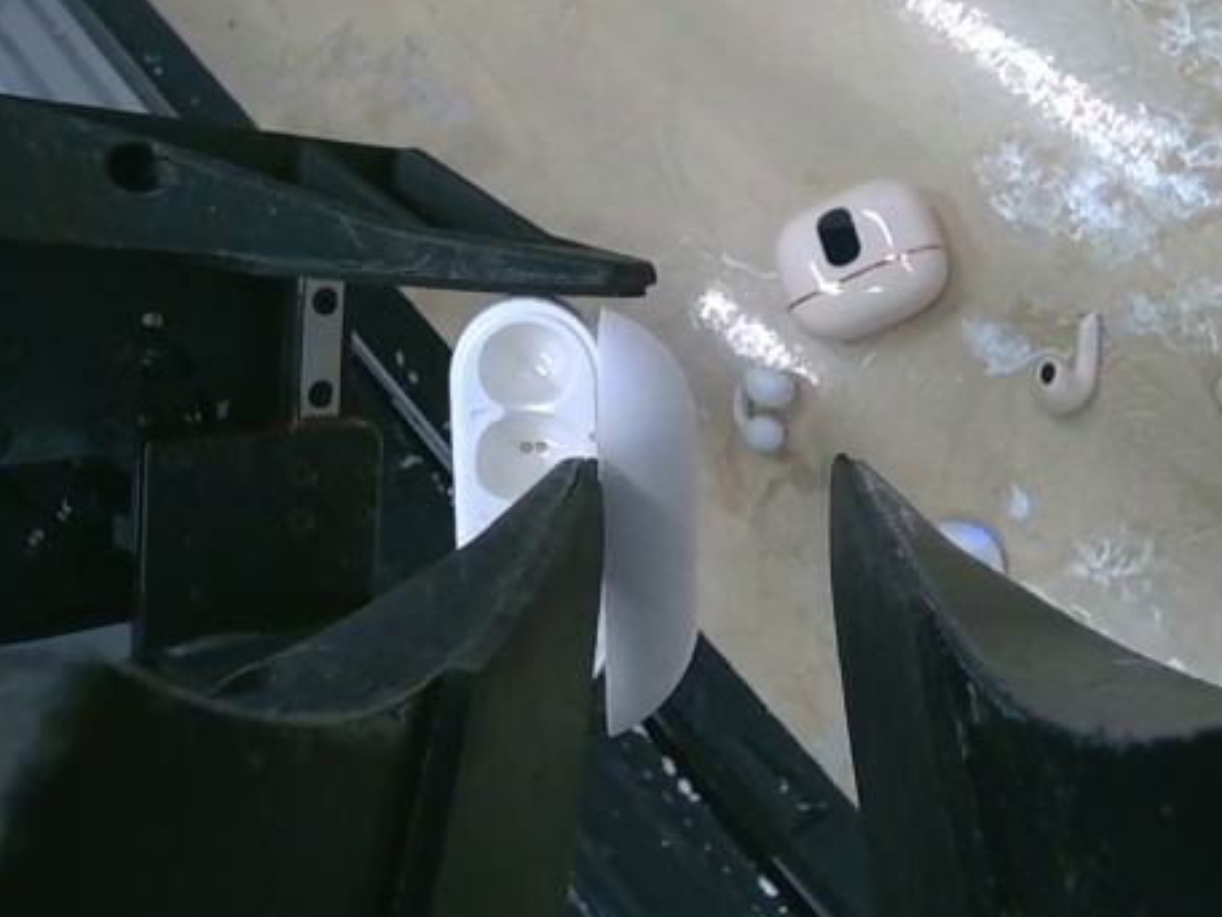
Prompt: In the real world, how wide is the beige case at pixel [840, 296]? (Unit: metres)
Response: 0.051 metres

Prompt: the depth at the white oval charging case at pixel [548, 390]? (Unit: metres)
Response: 0.164 metres

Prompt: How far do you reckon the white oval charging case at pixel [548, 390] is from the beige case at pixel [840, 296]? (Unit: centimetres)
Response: 17.5 centimetres

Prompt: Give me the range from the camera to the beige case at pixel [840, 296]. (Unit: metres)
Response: 0.326 metres

